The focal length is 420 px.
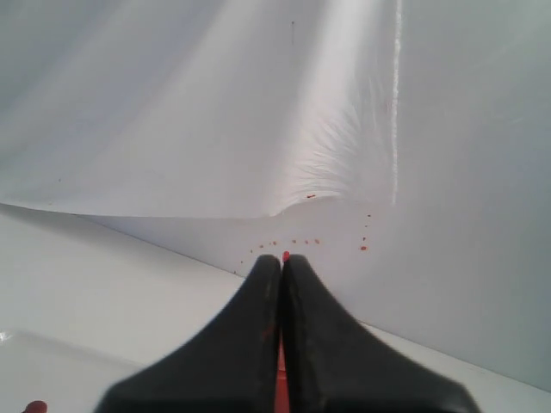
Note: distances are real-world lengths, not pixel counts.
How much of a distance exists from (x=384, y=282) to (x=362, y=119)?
0.29 m

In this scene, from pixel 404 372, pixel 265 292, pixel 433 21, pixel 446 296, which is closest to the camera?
pixel 404 372

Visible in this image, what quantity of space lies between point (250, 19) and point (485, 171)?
416 millimetres

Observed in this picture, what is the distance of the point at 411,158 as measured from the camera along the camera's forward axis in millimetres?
661

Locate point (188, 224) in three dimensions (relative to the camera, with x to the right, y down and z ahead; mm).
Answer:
(-177, 69, 870)

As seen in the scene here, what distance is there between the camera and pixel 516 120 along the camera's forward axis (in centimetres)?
59.3

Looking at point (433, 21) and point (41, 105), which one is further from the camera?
point (41, 105)

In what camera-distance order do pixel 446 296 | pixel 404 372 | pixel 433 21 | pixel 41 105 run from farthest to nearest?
1. pixel 41 105
2. pixel 446 296
3. pixel 433 21
4. pixel 404 372

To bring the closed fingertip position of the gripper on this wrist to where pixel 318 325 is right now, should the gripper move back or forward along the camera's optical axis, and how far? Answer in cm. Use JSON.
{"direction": "back", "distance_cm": 4.2}

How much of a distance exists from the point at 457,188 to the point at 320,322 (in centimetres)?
63.3

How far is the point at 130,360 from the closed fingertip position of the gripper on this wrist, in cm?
52.7

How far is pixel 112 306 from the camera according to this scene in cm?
67.3

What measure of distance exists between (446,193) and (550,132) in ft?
0.52

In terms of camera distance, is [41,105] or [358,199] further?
[41,105]

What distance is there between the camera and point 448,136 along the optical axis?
2.073 ft

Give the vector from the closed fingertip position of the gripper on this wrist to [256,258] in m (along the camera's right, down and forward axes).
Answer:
(-0.038, 0.100, 0.710)

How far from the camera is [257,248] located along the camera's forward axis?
82.2cm

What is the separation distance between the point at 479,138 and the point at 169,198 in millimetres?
521

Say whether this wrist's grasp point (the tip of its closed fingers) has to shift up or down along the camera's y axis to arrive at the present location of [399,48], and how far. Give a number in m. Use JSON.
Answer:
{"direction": "up", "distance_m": 0.237}

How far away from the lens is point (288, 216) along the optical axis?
773 mm

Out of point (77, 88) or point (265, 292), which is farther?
point (77, 88)

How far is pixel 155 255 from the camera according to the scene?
2.824 feet

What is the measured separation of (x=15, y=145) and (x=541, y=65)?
37.39 inches

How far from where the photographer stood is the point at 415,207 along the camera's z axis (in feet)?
2.25

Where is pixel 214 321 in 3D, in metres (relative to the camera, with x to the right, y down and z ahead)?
(-0.011, 0.025, 0.081)

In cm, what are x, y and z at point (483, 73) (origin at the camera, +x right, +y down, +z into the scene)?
(28.6, -16.0, 58.7)

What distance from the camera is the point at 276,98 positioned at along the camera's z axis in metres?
0.66
